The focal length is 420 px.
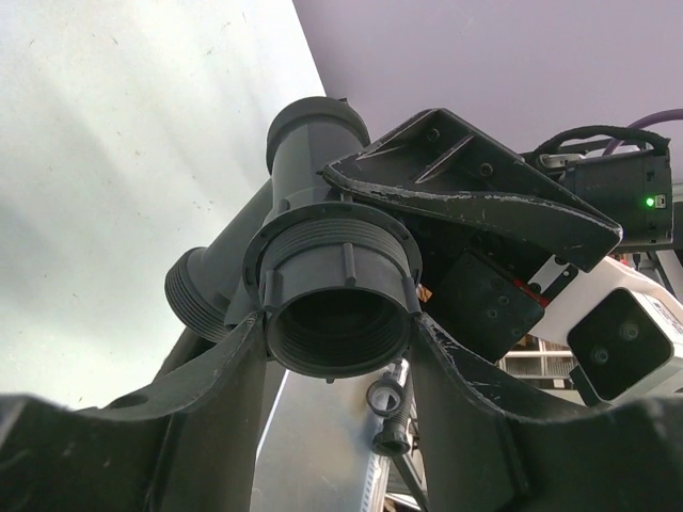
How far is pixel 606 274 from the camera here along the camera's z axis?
20.3 cm

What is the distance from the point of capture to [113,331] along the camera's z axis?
303 mm

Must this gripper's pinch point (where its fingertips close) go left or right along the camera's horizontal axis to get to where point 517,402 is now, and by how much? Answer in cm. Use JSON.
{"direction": "right", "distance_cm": 3.0}

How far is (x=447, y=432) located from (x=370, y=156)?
11.9 cm

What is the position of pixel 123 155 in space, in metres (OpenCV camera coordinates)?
(-0.174, -0.082, 0.324)

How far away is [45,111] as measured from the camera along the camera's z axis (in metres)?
0.271

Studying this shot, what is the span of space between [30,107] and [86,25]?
0.088 m

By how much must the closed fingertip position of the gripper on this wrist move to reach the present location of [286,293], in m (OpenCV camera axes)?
(-0.017, -0.007, -0.016)

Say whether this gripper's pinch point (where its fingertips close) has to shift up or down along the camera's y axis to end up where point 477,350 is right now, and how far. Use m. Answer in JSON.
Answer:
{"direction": "down", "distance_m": 0.033}

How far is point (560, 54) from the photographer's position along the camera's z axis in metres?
0.674

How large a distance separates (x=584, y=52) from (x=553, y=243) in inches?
25.87

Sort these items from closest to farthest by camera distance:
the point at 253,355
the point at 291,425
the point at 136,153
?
1. the point at 253,355
2. the point at 136,153
3. the point at 291,425

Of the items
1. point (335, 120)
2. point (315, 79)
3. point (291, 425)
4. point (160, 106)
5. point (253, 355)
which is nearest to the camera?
point (253, 355)

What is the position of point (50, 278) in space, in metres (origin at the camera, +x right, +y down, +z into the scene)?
(-0.189, 0.012, 0.265)

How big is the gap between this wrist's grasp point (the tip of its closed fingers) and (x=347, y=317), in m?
0.016

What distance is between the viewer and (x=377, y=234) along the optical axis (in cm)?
15.0

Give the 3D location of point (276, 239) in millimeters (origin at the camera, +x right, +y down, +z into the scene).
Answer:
(-24, -7, 150)

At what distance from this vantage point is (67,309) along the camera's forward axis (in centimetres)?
27.3

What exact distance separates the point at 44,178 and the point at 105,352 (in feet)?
0.408

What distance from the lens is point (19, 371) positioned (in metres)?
0.244

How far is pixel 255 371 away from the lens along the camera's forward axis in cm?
10.7

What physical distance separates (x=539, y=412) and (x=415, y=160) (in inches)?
6.17

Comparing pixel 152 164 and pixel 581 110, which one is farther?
pixel 581 110

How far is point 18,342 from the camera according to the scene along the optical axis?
245mm

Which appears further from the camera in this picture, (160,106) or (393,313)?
(160,106)

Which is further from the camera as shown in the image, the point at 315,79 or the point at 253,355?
the point at 315,79

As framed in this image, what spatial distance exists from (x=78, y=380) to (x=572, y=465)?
1.029 feet
